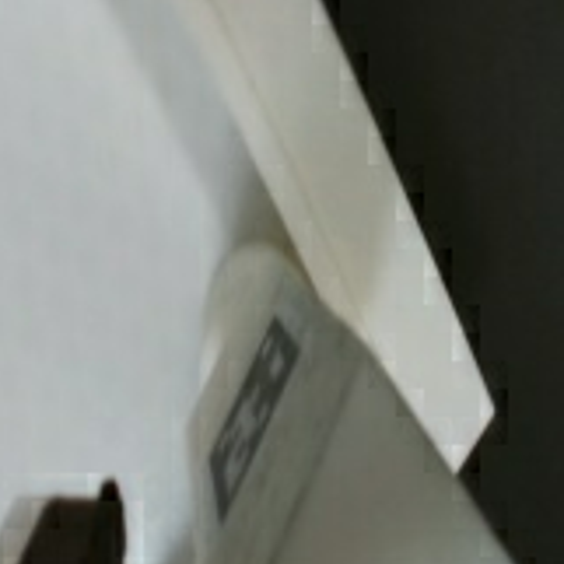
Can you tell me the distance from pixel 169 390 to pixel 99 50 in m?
0.056

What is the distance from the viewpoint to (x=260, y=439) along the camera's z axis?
0.304 feet

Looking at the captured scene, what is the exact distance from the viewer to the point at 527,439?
183 millimetres

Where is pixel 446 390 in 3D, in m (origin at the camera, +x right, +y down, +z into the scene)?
(0.044, 0.016, 0.146)

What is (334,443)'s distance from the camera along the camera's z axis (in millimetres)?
72

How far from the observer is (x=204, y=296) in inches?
6.31

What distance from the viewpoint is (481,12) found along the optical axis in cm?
16.3

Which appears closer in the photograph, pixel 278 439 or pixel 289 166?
pixel 278 439

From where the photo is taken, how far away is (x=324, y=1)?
0.516ft

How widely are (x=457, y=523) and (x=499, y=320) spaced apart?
0.372 ft

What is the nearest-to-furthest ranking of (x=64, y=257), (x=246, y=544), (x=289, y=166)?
(x=246, y=544), (x=289, y=166), (x=64, y=257)

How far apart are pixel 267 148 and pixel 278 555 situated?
0.229 feet

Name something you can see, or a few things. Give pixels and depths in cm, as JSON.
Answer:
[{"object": "corner leg", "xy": [264, 390], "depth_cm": 9.9}]

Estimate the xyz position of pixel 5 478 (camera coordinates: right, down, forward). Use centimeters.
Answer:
(-7.7, 3.1, 16.2)

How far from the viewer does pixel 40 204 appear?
0.501 ft

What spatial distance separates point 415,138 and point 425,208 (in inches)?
0.51

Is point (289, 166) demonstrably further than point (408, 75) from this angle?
No

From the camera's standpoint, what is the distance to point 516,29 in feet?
0.540
